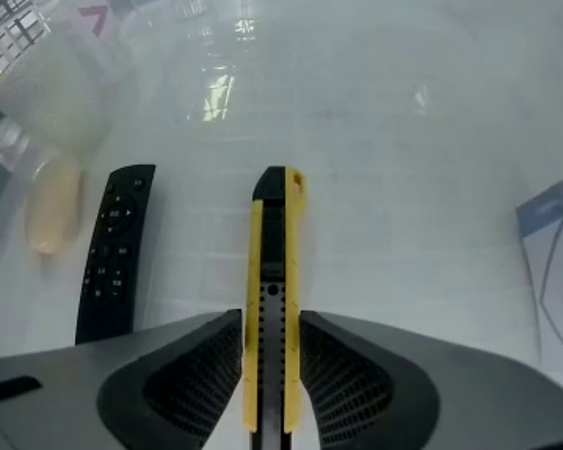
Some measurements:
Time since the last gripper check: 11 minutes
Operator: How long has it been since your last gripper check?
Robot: It has been 11 minutes since my last gripper check.
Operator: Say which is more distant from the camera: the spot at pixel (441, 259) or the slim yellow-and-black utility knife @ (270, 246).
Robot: spot at pixel (441, 259)
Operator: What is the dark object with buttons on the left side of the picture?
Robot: A remote control.
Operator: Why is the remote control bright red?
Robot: It isn't red; it's black.
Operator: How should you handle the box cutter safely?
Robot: Keep the blade retracted.
